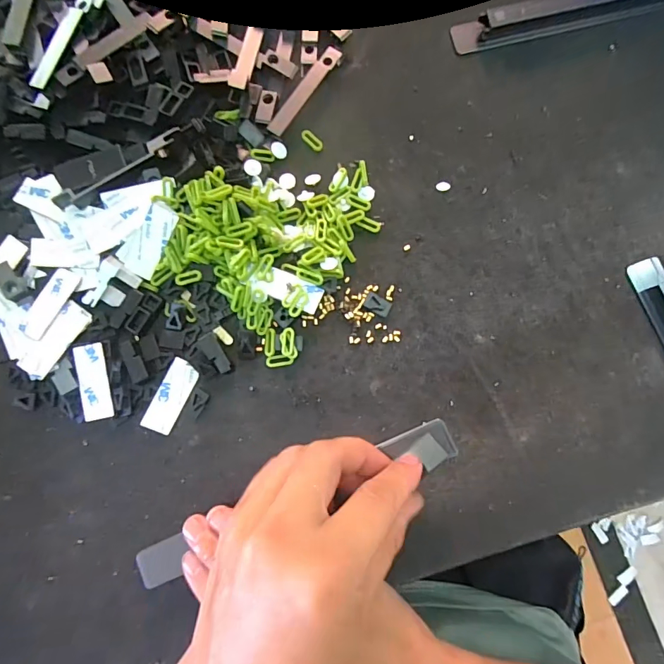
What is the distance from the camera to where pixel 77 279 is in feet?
0.946

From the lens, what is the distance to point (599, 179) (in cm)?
29.9

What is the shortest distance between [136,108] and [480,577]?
485mm

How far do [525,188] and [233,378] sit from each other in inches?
9.94

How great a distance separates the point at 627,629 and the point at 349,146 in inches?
46.24

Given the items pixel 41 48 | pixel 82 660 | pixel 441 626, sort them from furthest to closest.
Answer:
1. pixel 441 626
2. pixel 41 48
3. pixel 82 660

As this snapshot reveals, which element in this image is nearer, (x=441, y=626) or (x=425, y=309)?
(x=425, y=309)

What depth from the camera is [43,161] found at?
303mm

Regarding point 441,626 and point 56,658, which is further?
point 441,626

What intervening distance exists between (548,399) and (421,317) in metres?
0.101

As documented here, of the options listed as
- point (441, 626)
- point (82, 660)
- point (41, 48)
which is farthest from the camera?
point (441, 626)

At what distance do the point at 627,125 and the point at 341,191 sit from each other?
0.220 meters

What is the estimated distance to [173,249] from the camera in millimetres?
286

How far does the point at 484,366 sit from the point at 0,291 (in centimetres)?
34.0

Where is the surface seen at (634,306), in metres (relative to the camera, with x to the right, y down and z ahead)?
(0.210, -0.018, 0.283)

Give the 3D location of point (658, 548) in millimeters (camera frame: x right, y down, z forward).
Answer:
(733, 485, 911)

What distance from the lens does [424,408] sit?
0.920 feet

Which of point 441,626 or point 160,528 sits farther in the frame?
point 441,626

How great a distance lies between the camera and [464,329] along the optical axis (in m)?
0.284

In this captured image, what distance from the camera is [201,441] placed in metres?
0.280

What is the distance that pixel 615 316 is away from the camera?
0.284 meters

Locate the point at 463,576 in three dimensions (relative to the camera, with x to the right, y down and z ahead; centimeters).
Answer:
(12.1, 22.5, 37.2)

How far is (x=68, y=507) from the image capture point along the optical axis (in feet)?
0.911
